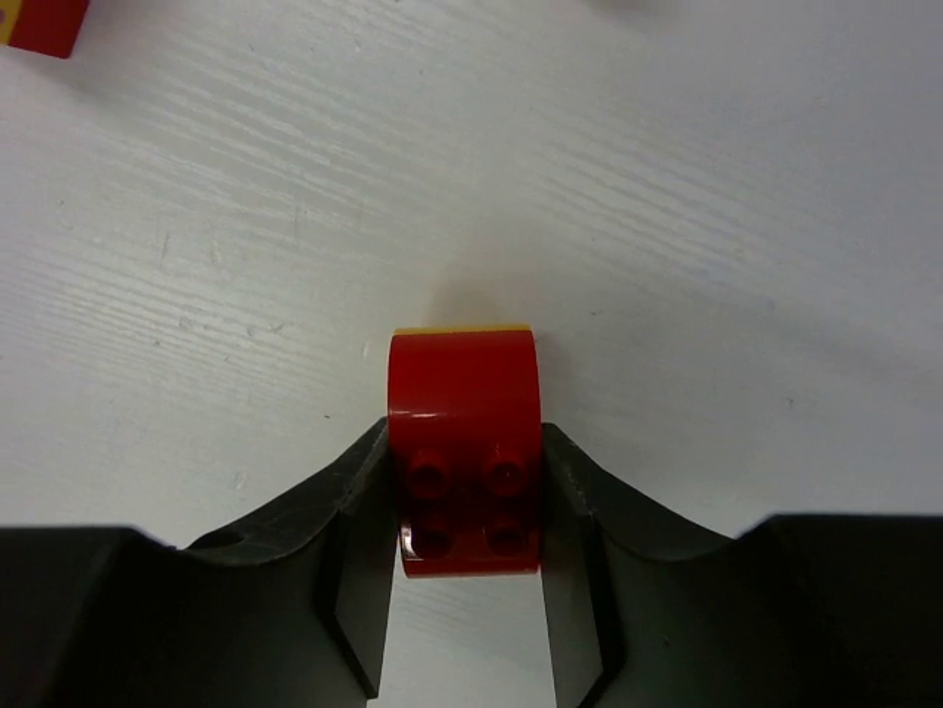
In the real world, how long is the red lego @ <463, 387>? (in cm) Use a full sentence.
The span of the red lego @ <463, 387> along its longest direction is 5.6 centimetres.
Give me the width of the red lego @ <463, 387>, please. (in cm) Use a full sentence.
The estimated width of the red lego @ <463, 387> is 3.1 centimetres.
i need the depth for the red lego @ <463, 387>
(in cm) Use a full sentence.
The camera sees the red lego @ <463, 387> at a depth of 12.5 centimetres.
